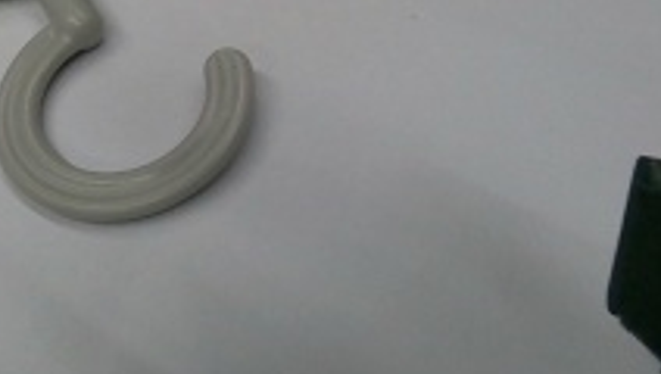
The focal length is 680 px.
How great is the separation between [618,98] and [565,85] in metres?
0.012

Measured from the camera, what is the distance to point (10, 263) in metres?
0.140

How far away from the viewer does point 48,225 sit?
0.146m

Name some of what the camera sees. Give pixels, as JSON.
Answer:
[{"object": "hanger hook", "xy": [116, 197]}]

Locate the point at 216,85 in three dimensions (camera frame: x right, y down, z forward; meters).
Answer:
(-0.028, -0.025, 0.166)

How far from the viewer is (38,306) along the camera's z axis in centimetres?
13.6

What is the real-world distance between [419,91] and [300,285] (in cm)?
6.1

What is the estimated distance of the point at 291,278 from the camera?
0.477 ft

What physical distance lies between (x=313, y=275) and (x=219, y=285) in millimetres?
20

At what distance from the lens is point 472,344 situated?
142mm

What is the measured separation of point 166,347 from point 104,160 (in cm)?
4.8

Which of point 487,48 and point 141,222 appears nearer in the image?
point 141,222

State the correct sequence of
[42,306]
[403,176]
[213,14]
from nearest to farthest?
[42,306]
[403,176]
[213,14]

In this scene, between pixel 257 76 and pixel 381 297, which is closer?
pixel 381 297

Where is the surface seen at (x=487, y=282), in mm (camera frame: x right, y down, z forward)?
(31, 19, 149)

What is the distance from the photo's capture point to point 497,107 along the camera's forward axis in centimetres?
17.4

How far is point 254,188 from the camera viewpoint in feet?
0.511

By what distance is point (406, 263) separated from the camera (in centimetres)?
15.0
